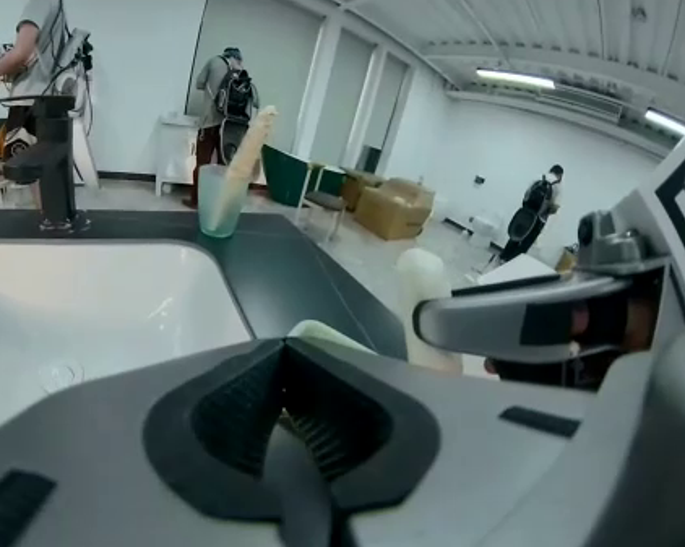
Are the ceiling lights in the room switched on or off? Switched on
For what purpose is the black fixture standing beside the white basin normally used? It is normally used to dispense water into the basin.
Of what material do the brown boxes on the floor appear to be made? They appear to be made of cardboard.
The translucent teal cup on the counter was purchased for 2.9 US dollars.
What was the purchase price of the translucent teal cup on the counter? 2.9 US dollars
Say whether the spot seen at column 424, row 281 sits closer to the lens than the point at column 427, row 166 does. Yep
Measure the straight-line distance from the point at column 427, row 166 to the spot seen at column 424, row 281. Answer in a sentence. I get 5.16 metres.
